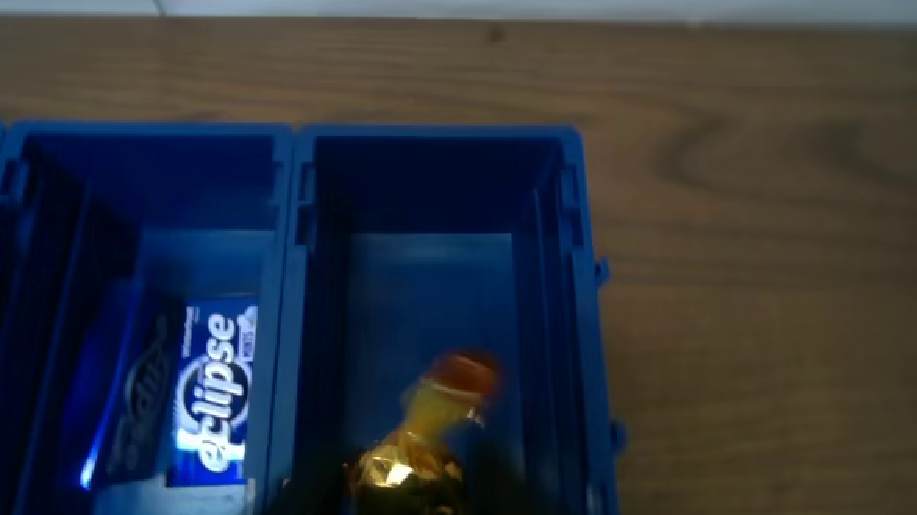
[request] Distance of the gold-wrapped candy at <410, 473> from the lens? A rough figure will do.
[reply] about 3 inches
